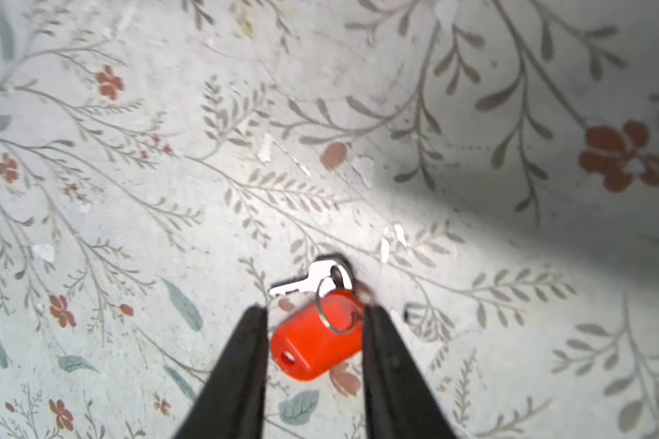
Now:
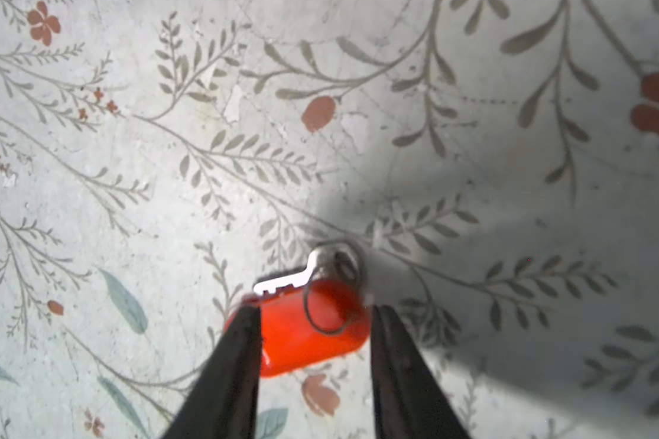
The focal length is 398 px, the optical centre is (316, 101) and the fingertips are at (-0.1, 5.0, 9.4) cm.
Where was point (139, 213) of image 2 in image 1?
[193, 233]
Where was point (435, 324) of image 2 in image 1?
[434, 322]
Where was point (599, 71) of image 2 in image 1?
[552, 124]
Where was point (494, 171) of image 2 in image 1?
[475, 201]
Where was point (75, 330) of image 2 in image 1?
[143, 328]
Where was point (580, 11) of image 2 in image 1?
[535, 78]
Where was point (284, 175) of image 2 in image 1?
[308, 204]
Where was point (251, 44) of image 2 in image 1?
[277, 101]
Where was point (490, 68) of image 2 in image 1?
[468, 122]
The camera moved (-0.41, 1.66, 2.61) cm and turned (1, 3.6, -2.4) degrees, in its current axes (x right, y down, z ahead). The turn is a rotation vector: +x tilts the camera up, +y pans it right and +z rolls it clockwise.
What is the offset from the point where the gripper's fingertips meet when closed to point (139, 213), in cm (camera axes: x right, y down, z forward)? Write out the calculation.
Same point in image 1: (193, 233)
Lens distortion: small, but non-square pixels can throw off triangulation
Depth ≈ 13.3 cm
Right of the camera ≈ -5.9 cm
Down from the camera ≈ 3.5 cm
Offset = (right, down, depth) - fingertips = (-5.9, 3.5, 13.3) - (-0.1, 5.0, 9.4) = (-5.8, -1.5, 3.9) cm
Between the fingers? no
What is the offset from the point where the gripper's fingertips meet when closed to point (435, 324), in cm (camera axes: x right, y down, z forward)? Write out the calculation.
Same point in image 1: (434, 322)
Lens distortion: small
Without the rotation = (434, 322) rotated by (-1, -3.6, 2.4) degrees = (399, 332)
Shift in x = 399 - 435 = -36 px
Pixels from centre = 399 - 316 = 83 px
Depth = (focal length × move right - pixels from centre × move ahead) / shift = (398 × (-0.41) - 83 × 2.61) / (-36) = (-163.18 - 216.63) / (-36) = -379.81 / (-36) = 10.6 cm
Right of the camera ≈ 3.2 cm
Down from the camera ≈ 5.6 cm
Offset = (right, down, depth) - fingertips = (3.2, 5.6, 10.6) - (-0.1, 5.0, 9.4) = (3.3, 0.6, 1.2) cm
Between the fingers? maybe
